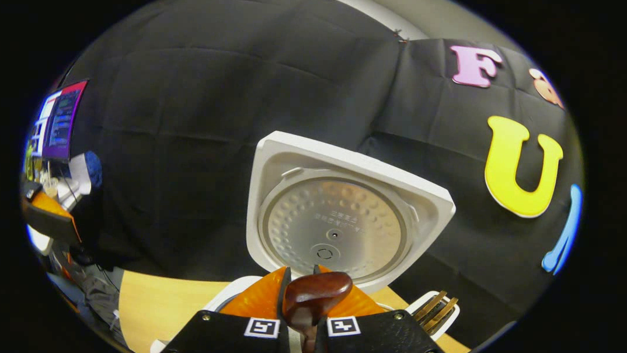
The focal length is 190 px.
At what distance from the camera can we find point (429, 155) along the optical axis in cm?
54.8

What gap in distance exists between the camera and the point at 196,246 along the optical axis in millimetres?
718

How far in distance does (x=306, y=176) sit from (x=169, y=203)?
737 millimetres

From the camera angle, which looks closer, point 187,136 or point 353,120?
point 187,136

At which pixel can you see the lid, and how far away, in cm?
(334, 221), 18.8 cm

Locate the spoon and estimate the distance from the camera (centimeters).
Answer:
(314, 294), 7.0 centimeters

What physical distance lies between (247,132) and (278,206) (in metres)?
0.596

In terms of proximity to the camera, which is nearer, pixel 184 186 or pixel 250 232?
pixel 250 232

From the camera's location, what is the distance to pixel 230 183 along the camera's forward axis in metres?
0.734

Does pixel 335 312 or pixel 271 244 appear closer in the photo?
pixel 335 312

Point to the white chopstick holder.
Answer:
(442, 321)

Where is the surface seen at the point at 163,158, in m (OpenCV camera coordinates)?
(-0.564, -0.094, 0.542)

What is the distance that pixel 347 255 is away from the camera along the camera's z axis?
0.201 m

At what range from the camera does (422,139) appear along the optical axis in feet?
1.837

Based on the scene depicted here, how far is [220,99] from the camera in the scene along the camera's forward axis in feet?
1.903

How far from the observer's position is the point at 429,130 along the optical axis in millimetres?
543

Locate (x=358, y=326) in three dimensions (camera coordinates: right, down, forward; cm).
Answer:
(2.2, 7.4, 5.5)

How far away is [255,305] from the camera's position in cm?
7.5

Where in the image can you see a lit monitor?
(60,119)

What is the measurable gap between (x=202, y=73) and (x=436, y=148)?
0.877m

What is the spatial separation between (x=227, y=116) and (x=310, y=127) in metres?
0.355
